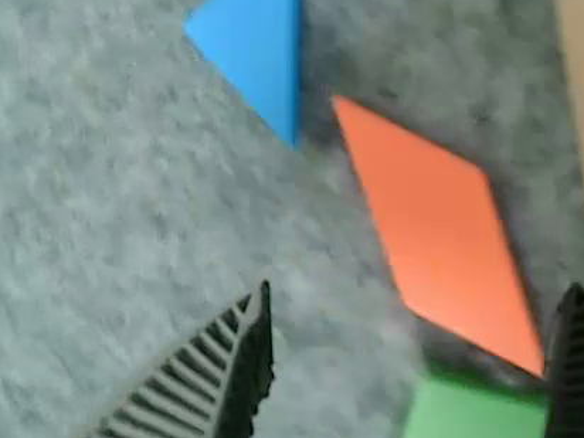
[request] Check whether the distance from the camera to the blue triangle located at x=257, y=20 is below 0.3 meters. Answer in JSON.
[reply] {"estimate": true}
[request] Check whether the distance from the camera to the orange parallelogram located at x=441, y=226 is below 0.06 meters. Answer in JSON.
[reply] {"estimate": false}
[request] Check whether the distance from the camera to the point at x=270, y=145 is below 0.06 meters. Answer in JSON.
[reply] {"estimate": false}
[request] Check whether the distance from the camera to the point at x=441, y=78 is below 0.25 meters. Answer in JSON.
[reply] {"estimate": true}
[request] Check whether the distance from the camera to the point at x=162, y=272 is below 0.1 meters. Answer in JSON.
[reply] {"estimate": false}
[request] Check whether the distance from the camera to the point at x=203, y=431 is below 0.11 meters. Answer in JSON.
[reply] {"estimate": true}
